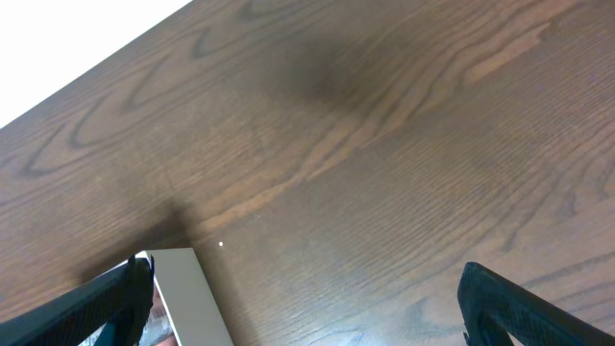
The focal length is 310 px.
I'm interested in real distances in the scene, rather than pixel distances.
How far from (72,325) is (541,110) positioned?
0.438m

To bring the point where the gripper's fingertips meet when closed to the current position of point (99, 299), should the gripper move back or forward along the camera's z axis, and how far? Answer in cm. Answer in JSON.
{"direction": "back", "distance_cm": 2.0}

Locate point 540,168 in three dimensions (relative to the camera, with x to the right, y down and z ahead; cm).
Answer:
(25.8, -0.3, 33.8)

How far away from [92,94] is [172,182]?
0.714 ft

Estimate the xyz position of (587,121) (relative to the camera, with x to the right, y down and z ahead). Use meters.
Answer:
(0.309, -0.055, 0.337)

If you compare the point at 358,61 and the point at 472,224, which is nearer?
the point at 472,224

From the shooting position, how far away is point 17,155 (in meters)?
0.502

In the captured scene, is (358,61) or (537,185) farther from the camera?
(358,61)

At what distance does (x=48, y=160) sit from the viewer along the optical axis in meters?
0.487

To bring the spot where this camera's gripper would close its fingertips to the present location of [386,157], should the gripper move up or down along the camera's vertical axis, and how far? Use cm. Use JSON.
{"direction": "up", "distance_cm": 5.2}

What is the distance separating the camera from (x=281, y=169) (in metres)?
0.402

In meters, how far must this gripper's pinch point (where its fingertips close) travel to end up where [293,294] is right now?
0.294

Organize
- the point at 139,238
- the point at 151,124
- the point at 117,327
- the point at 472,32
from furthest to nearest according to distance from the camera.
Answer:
the point at 151,124, the point at 139,238, the point at 472,32, the point at 117,327

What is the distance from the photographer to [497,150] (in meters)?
0.352

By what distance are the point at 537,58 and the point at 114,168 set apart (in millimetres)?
576

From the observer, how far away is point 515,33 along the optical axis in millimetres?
373

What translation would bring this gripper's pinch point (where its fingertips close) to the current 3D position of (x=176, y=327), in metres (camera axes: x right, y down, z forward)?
(-0.128, 0.120, 0.213)

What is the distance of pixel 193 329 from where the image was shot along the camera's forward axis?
328mm

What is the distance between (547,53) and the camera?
360 millimetres

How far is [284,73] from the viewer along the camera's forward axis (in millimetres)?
428

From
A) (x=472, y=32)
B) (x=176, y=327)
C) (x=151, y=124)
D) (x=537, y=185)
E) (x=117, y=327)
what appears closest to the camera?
(x=117, y=327)

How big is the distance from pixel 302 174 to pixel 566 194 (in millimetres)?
290

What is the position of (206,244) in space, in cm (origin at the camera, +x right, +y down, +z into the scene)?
(-12.7, 9.4, 40.3)

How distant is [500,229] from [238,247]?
0.302 m

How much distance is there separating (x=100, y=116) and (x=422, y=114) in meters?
0.473

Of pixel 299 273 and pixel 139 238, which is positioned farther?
pixel 139 238

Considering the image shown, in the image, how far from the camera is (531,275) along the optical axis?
32.0cm
